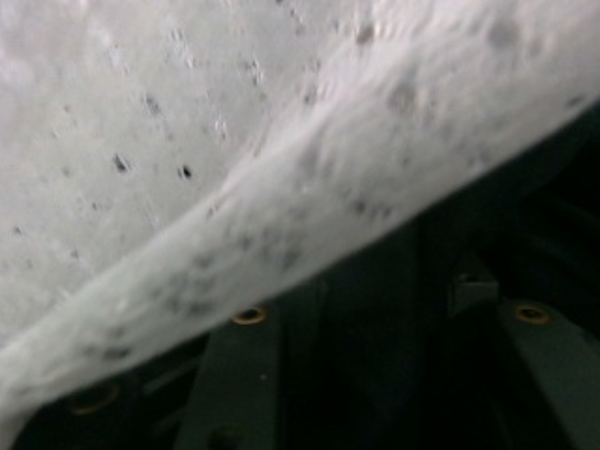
Depth estimate for the point at 173,396, please. Round it. Answer: 8 cm
What's the distance to the point at 582,375 from the camera position? Round it. Answer: 6 cm
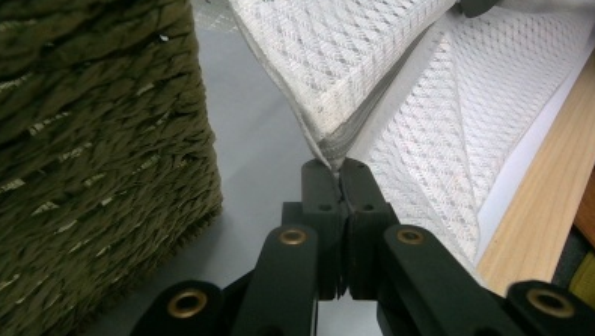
Depth estimate for the basket wall @ 86,155, please. Round it. Answer: 6 cm
What's the distance to the point at 217,308 from the camera position? Round it. Answer: 6 cm
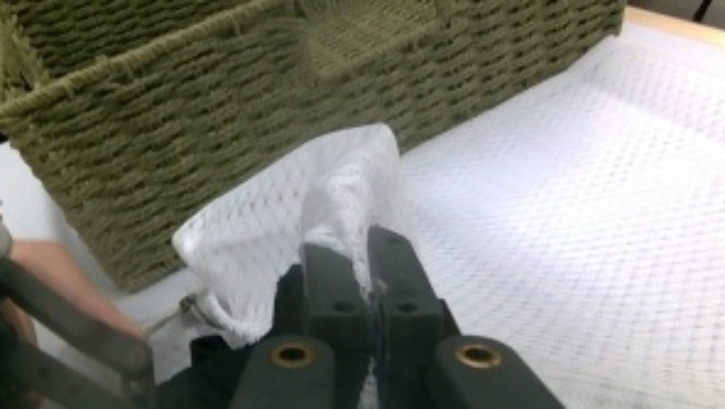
Depth estimate for the point at 505,380, please. Round it. Answer: 7 cm
What's the distance to the point at 8,150 from the camera position? Round it. Answer: 45 cm
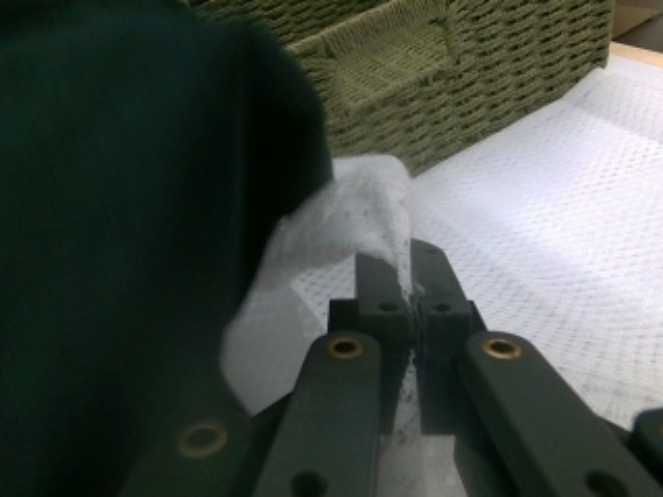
Depth estimate for the point at 492,444, please. Round it. Answer: 6 cm
What's the distance to the dark garment @ 73,226 from the camera position? Round it. Answer: 8 cm
